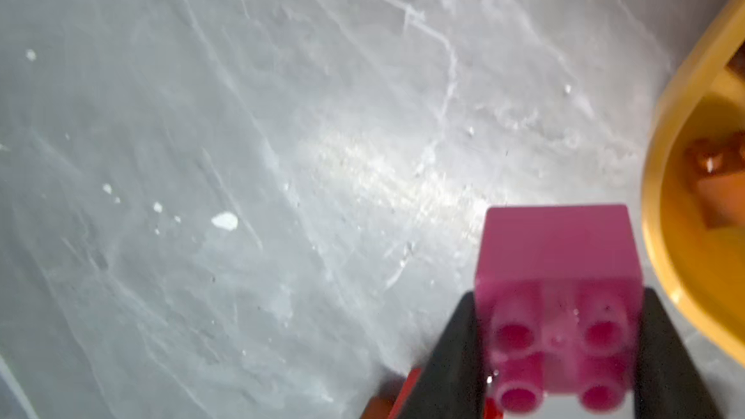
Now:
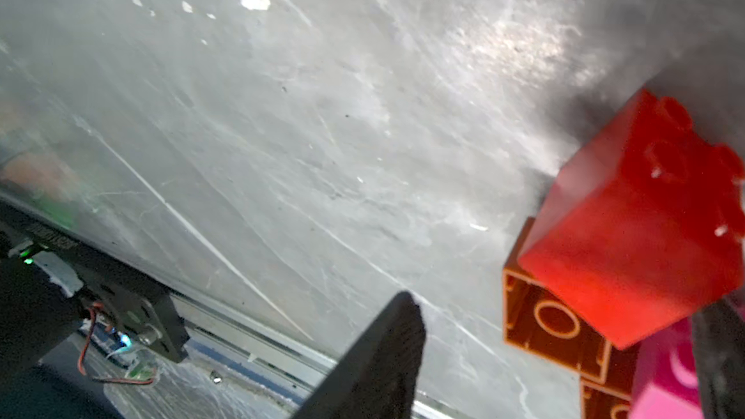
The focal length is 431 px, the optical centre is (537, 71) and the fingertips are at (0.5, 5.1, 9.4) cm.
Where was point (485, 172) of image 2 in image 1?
[347, 361]
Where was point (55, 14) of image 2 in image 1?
out of view
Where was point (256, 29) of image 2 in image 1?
[213, 238]
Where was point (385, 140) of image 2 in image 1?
[282, 328]
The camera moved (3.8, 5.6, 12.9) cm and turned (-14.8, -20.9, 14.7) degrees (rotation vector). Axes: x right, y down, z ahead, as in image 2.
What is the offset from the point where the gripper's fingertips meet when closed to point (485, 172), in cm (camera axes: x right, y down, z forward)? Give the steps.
Match in image 1: (347, 361)
Lens distortion: small, but non-square pixels can throw off triangulation
Depth by eye ≈ 13.5 cm
Right of the camera ≈ -1.6 cm
Down from the camera ≈ 3.0 cm
Offset = (right, down, depth) − fingertips = (-1.6, 3.0, 13.5) − (0.5, 5.1, 9.4) = (-2.1, -2.1, 4.1) cm
Would closing now pinch that exact spot? no
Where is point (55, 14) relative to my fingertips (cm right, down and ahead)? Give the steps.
Match in image 1: out of view, so can't triangulate
Depth by eye ≈ 18.1 cm
Right of the camera ≈ -20.4 cm
Down from the camera ≈ -2.2 cm
Offset = (right, down, depth) − fingertips = (-20.4, -2.2, 18.1) − (0.5, 5.1, 9.4) = (-20.9, -7.3, 8.7) cm
Would closing now pinch that exact spot? no
